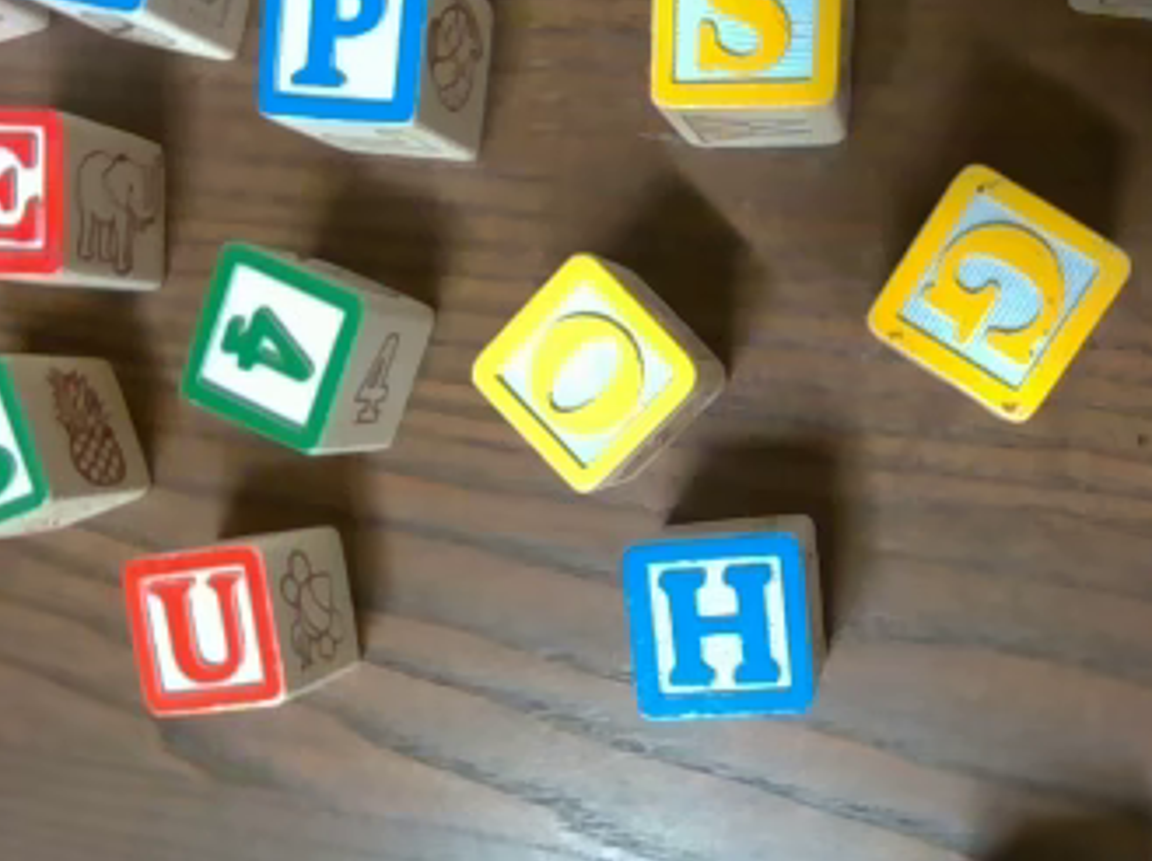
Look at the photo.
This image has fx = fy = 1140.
For the yellow cube at 1010,278, the width is 0.030 m.
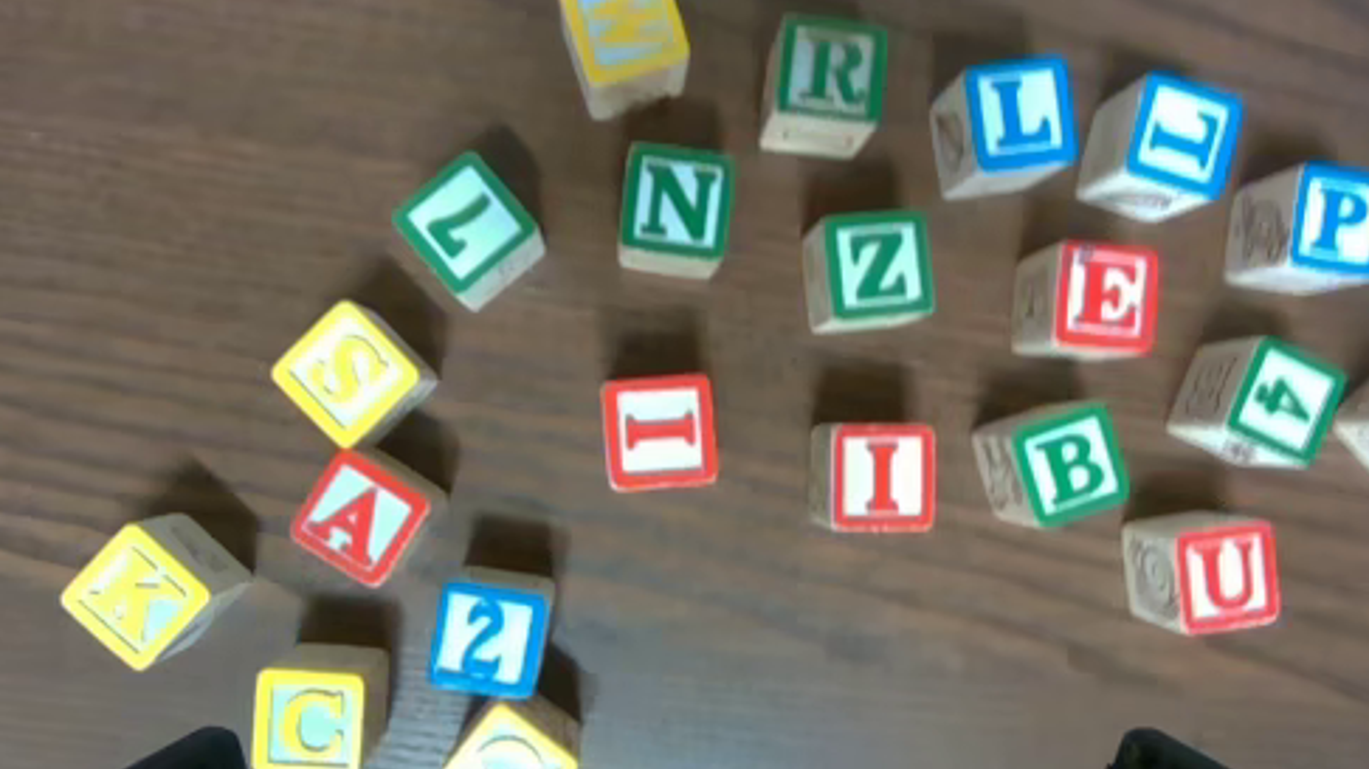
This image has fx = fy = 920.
For the red-bordered cube at 652,407, the width is 0.031 m.
